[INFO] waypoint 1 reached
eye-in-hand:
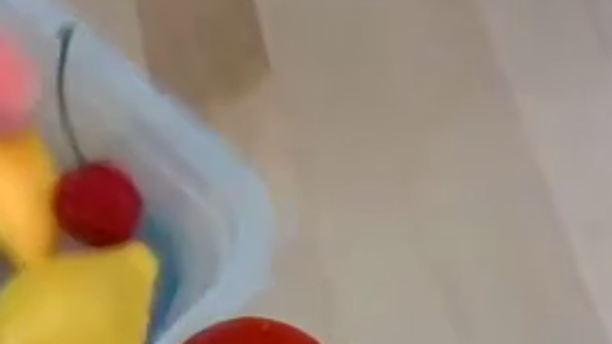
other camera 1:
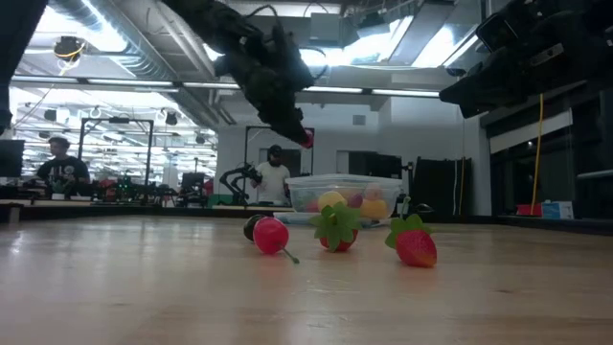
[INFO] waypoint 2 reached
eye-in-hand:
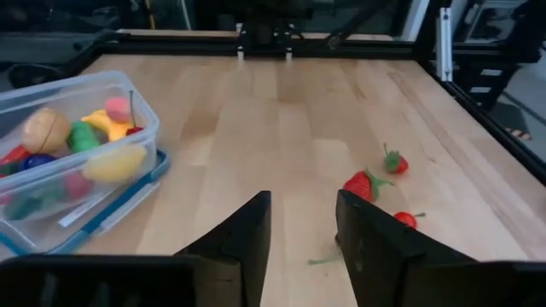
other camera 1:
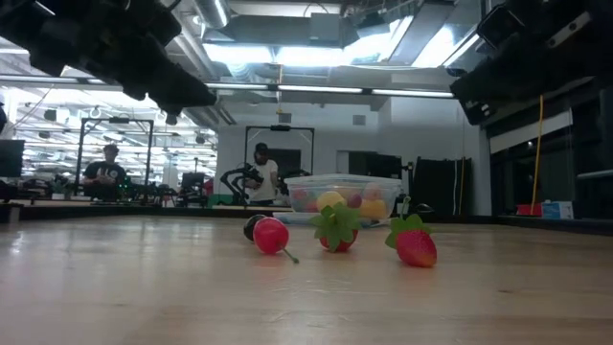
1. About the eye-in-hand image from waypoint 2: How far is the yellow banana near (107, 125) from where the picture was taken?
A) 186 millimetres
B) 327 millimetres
B)
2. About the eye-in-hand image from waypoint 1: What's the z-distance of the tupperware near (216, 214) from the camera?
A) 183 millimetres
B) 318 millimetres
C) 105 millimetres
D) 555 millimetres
A)
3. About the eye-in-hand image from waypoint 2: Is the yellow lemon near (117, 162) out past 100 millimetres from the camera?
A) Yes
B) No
A)
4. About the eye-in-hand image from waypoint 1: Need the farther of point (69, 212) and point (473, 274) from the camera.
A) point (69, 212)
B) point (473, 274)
B)
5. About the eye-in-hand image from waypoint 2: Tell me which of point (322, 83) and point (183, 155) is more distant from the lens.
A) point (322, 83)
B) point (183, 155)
A)
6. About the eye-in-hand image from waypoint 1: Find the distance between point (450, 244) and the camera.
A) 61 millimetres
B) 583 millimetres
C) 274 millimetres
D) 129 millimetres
C)
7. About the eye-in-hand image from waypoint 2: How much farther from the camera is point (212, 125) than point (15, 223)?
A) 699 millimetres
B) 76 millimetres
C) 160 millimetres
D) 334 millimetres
C)
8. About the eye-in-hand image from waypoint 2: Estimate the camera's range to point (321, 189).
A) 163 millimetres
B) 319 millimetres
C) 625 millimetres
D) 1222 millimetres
B)
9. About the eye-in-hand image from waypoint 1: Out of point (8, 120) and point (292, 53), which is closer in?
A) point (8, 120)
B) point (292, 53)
A)
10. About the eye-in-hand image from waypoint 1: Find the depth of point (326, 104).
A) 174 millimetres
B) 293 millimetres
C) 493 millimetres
B)
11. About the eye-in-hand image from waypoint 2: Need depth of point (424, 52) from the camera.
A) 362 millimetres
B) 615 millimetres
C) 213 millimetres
B)
